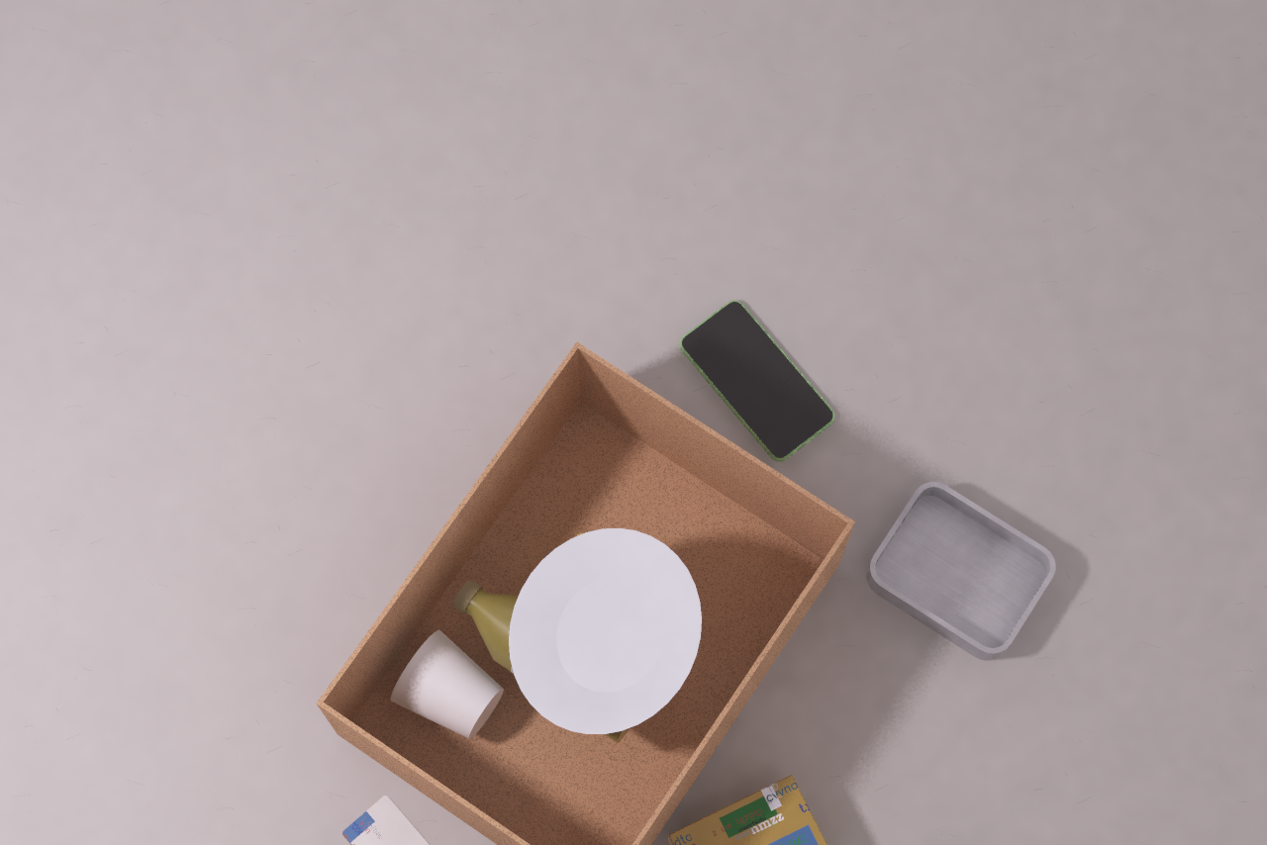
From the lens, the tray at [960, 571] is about 7.7 ft away.
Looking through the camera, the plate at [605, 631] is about 7.2 ft away.
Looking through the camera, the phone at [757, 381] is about 7.8 ft away.
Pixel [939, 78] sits 8.2 ft from the camera.
